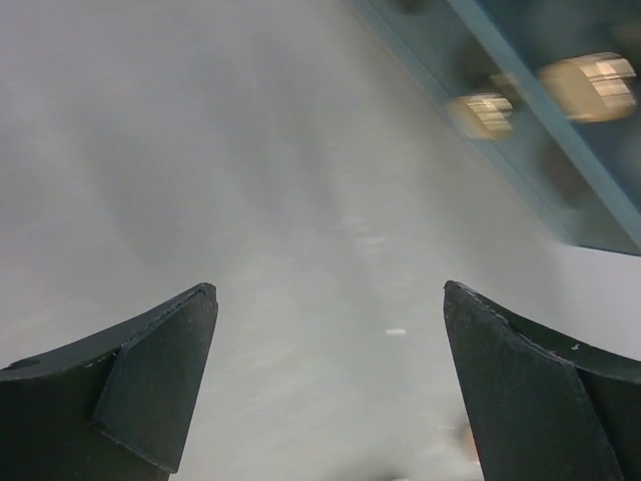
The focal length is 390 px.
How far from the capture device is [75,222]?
0.795 ft

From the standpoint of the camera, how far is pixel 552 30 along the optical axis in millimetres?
188

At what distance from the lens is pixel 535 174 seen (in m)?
0.291

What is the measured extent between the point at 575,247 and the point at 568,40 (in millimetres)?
239

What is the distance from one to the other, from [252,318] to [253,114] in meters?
0.143

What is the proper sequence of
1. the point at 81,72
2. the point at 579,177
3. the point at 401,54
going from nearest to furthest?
the point at 81,72
the point at 579,177
the point at 401,54

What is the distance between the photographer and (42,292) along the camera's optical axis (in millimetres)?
242

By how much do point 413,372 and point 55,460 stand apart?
29.7 cm

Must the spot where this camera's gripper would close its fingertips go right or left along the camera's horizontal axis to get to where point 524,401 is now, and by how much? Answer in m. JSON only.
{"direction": "right", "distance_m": 0.043}

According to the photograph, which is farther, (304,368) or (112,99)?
(304,368)

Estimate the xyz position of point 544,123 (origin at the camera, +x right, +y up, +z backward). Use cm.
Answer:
(13.5, 7.2, -23.9)

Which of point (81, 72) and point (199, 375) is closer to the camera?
point (199, 375)

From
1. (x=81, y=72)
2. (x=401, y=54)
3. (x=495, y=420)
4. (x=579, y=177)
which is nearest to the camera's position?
(x=495, y=420)

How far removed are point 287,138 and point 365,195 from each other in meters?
0.071

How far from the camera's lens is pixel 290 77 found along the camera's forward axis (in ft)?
0.880

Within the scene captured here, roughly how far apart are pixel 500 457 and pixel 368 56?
26.3 cm

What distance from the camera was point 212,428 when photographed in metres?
0.285

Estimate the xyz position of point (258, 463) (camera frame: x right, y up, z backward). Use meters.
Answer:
(-0.051, -0.171, -0.299)

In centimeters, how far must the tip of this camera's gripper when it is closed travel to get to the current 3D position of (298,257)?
14.0

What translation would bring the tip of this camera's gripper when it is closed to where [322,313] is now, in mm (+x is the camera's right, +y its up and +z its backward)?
(-4, -36, -149)

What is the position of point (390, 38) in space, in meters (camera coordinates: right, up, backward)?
(0.046, 0.143, -0.275)

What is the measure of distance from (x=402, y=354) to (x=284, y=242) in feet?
0.452

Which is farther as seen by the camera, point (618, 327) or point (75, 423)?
point (618, 327)

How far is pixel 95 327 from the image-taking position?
0.832ft

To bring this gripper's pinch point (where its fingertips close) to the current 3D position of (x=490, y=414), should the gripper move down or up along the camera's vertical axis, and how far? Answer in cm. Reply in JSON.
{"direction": "down", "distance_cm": 2.8}

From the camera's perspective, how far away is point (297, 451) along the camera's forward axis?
1.009 feet

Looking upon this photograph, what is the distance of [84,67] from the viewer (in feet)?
0.764
